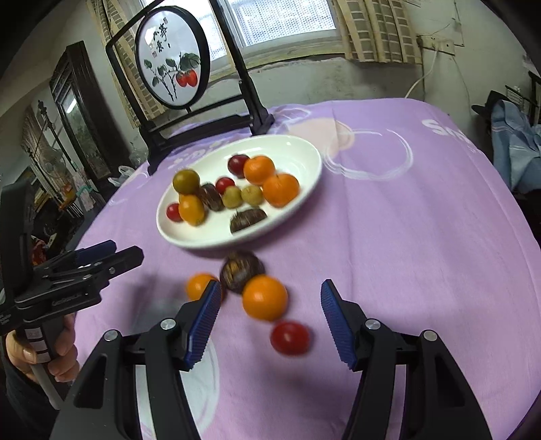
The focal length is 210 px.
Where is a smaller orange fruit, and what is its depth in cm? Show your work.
Location: (280, 188)
Edges: (266, 200), (294, 177)
Span in the image = √((294 − 266)² + (200 − 177)²) = 36 px
Physical span ≈ 4.2 cm
Depth = focal length × physical span / span in the image = 210 × 4.2 / 36 = 24.5 cm
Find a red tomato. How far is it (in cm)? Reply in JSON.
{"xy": [290, 336], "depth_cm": 13.5}
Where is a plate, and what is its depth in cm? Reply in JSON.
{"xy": [296, 156], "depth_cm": 30.6}
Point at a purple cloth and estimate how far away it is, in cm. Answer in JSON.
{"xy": [418, 231], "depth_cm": 17.3}
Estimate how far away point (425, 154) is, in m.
0.234
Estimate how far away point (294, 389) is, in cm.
12.5
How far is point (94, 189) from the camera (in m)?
1.367
